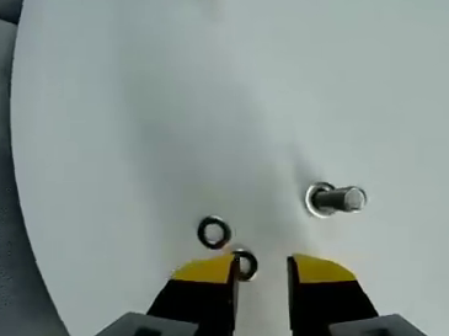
(1) teleop here, will the small metal washer at 217,222 fit between the pads at 4 cm open?
Solution: yep
